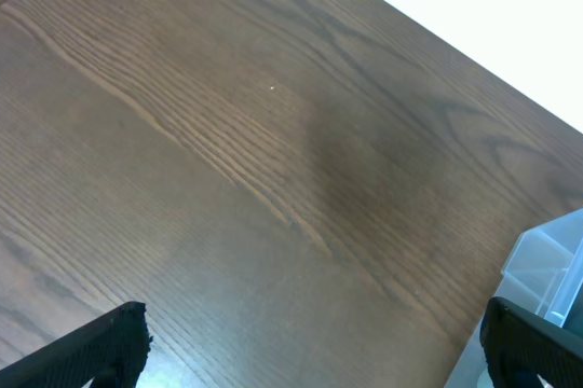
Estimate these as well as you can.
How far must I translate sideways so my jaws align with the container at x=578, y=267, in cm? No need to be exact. 23 centimeters right to line up with the container at x=578, y=267.
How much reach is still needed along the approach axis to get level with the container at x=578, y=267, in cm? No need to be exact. 16 centimeters in the pointing direction.
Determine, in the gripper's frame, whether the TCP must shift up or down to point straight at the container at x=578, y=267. In the gripper's own frame, the vertical direction toward the container at x=578, y=267 is down.
